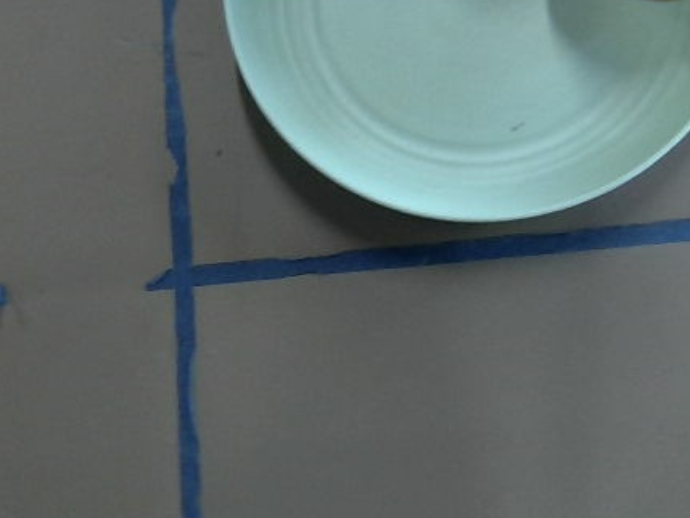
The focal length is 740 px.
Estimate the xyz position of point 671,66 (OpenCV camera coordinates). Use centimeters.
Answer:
(14.2, -8.4, 31.9)

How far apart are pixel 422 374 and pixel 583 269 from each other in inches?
3.41

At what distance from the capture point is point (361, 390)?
13.46 inches

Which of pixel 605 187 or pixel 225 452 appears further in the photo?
pixel 225 452

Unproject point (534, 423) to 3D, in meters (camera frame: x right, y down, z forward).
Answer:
(0.084, 0.073, 0.331)

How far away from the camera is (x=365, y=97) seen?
34.2cm

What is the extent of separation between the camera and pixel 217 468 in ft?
1.143

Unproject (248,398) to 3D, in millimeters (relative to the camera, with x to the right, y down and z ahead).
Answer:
(-45, 65, 349)

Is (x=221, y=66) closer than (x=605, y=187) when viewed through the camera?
No

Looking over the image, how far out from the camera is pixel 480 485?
0.332 metres

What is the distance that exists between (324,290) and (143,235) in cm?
9.2

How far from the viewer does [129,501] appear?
35.3cm

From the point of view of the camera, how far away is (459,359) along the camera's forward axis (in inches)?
13.27

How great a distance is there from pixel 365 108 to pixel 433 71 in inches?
1.40

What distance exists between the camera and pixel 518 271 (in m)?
0.337

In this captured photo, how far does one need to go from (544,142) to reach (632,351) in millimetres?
101

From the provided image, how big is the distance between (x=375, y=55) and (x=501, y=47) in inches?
2.27

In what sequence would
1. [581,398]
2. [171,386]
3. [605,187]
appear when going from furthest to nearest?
[171,386]
[581,398]
[605,187]

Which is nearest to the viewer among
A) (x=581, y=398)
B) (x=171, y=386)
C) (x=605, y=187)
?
(x=605, y=187)

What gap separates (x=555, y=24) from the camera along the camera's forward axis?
1.098ft

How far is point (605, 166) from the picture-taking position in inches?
12.17

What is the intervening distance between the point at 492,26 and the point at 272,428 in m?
0.211
